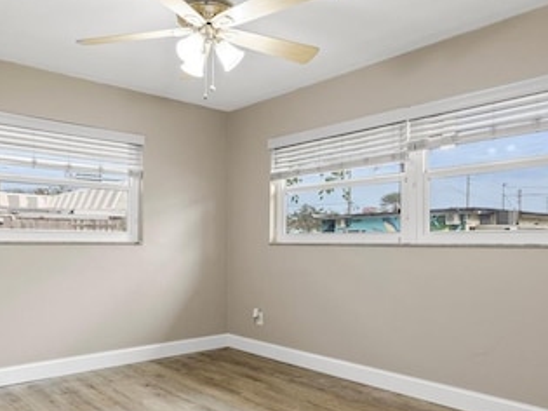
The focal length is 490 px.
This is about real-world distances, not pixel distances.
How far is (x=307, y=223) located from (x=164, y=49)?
1.91 m

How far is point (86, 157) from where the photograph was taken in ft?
13.2

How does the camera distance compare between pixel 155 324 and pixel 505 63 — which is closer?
pixel 505 63

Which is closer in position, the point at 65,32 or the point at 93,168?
the point at 65,32

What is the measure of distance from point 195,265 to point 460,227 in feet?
7.98

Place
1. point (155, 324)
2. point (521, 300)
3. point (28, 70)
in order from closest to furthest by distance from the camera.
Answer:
point (521, 300) < point (28, 70) < point (155, 324)

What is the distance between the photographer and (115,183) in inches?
166

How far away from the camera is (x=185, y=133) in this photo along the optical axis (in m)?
4.74

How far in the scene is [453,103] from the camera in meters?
3.47

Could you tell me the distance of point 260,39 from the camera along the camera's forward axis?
2651 mm

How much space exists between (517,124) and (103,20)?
2587 millimetres

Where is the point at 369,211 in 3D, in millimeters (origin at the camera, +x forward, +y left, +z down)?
(3984, -722, 65)

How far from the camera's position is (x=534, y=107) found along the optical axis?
10.4 ft

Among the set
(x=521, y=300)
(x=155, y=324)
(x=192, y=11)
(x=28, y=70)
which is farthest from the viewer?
(x=155, y=324)

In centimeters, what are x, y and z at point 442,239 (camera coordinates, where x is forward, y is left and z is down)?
(349, -112, 25)

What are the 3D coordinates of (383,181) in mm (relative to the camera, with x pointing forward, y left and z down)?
(3887, -803, -161)

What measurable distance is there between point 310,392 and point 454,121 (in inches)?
83.7

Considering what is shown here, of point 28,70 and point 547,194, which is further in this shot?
point 28,70

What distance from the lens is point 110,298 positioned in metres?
4.03

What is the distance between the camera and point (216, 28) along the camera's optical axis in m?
2.56

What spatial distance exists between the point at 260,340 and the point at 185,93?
241 cm

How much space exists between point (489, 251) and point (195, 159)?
2.74 m

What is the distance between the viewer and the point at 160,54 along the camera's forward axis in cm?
356
